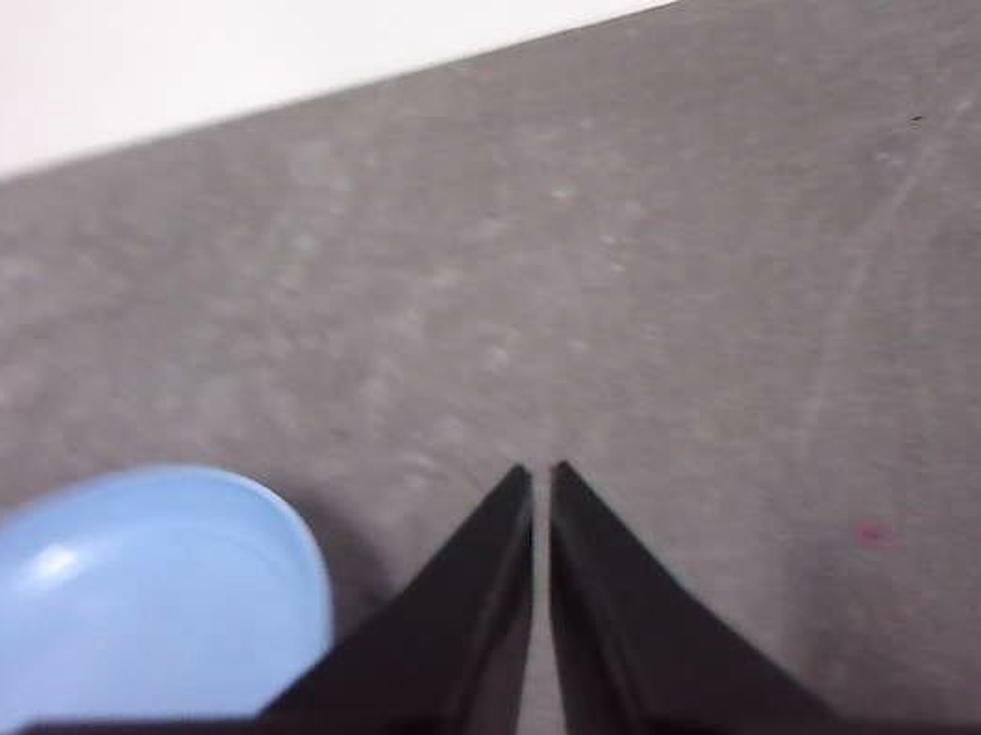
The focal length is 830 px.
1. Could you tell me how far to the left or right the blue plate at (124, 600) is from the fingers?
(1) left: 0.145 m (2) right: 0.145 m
(1)
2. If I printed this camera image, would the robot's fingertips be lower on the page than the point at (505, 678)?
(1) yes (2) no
(2)
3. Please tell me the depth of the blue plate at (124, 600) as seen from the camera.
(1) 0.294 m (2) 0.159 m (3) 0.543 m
(1)
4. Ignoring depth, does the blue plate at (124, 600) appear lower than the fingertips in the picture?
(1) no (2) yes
(2)
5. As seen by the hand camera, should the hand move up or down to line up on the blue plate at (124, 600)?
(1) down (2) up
(1)
